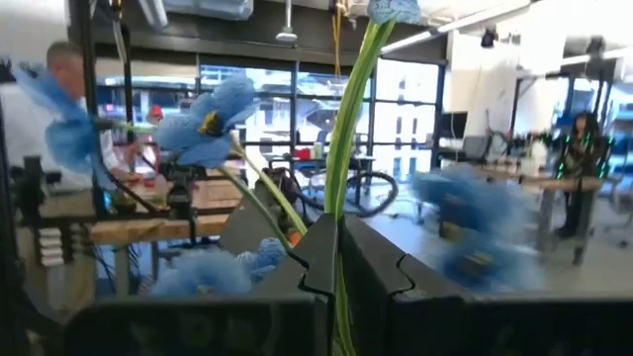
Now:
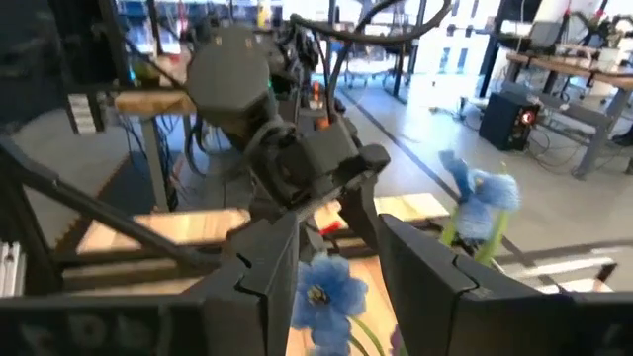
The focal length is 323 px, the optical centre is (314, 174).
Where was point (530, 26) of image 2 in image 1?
[462, 141]
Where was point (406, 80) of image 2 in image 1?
[366, 190]
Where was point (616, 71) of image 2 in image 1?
[538, 175]
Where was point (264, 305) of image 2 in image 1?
on the gripper
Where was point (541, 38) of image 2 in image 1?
[473, 150]
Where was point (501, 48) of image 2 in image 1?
[443, 160]
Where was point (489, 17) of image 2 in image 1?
[427, 134]
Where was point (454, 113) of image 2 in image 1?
[413, 218]
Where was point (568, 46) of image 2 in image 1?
[495, 157]
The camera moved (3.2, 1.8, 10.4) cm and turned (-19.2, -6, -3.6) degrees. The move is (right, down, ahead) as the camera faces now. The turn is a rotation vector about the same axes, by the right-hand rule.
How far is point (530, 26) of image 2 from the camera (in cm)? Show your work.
In image 1: (462, 141)
Lens distortion: small
Without the rotation = (462, 141) rotated by (19.2, 6, 3.6) degrees = (528, 30)
Disparity in y = 30 − 26 = 4 px, too small to triangulate
Depth ≈ 333.1 cm
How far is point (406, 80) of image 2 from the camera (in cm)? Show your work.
In image 1: (366, 190)
Lens distortion: small
Without the rotation = (366, 190) rotated by (19.2, 6, 3.6) degrees = (407, 83)
Disparity in y = 83 − 80 = 3 px, too small to triangulate
Depth ≈ 480.0 cm
